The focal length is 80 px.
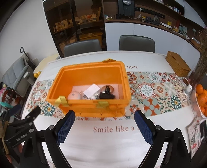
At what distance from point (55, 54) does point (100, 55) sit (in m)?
1.348

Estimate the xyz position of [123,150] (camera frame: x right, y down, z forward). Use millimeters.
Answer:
(74, 242, 242)

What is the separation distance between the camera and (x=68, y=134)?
294 millimetres

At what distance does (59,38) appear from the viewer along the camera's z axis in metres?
1.022

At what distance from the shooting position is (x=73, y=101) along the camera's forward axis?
0.746 ft

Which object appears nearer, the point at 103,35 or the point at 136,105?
the point at 136,105

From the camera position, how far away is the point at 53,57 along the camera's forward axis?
1.323 meters

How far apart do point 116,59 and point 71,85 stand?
38.2 centimetres

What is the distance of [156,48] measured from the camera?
1015 mm

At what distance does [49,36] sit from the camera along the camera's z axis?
1.047 m

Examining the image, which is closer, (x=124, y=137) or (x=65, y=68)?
(x=124, y=137)

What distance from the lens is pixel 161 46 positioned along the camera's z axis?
3.153 ft

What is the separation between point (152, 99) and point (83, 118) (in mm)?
348

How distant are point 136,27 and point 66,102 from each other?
1182 mm

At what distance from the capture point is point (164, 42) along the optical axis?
87.7cm

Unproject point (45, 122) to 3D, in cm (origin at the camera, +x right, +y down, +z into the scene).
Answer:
(-33.1, 18.6, 32.6)

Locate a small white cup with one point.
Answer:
[188,89]

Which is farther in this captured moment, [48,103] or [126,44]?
[126,44]
